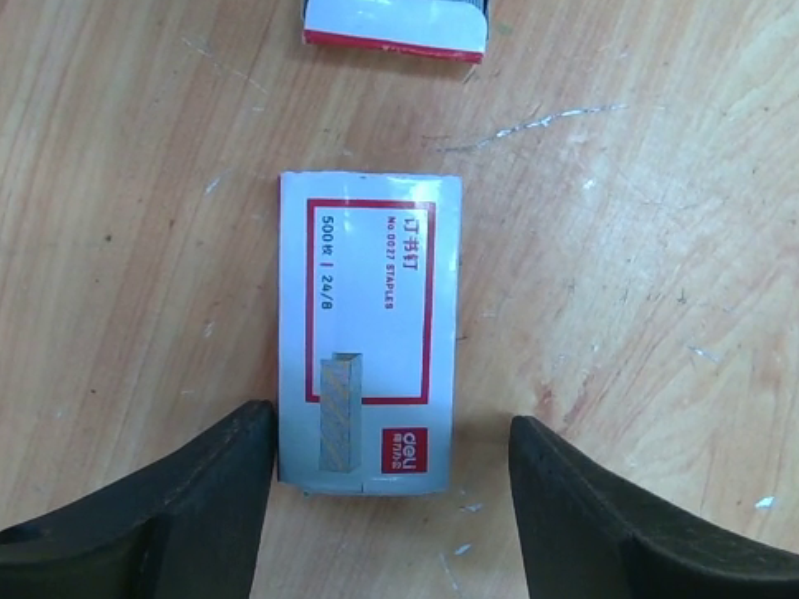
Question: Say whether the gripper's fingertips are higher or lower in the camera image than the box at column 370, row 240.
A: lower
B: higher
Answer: A: lower

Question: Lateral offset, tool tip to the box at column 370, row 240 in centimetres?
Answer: 0.4 centimetres left.

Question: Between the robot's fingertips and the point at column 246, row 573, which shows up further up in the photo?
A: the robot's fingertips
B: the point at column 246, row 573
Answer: A: the robot's fingertips

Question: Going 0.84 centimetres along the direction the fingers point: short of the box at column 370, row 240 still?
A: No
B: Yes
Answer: B: Yes

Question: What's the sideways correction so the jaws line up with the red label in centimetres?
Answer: 0.3 centimetres right.

